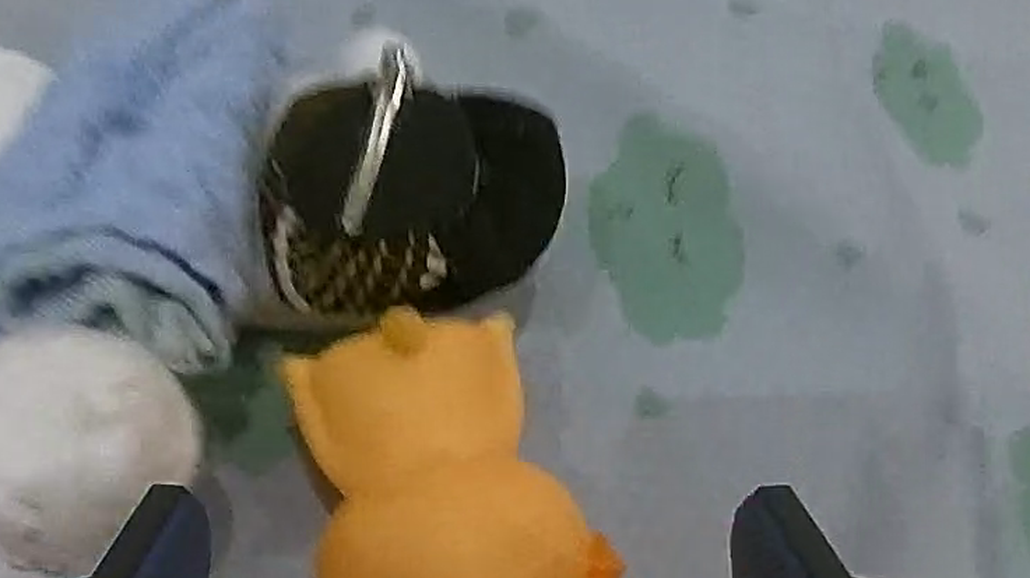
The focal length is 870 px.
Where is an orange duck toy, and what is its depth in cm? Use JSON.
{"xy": [461, 567], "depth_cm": 14.5}
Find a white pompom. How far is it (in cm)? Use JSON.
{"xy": [73, 416], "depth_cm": 12.4}
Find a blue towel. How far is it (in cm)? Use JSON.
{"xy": [112, 214], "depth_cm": 15.1}
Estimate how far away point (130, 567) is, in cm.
8.8
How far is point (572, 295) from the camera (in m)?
0.22
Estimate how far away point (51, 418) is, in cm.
12.3
